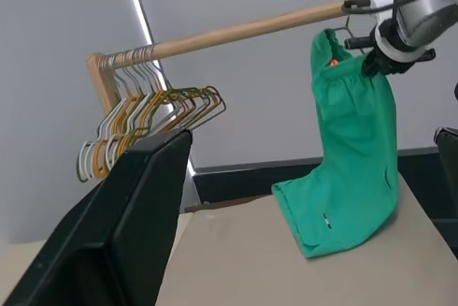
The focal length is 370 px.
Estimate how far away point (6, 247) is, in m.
0.689
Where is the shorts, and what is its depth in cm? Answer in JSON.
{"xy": [350, 157], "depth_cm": 61.3}
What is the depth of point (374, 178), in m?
0.571
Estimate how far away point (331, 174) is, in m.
0.639
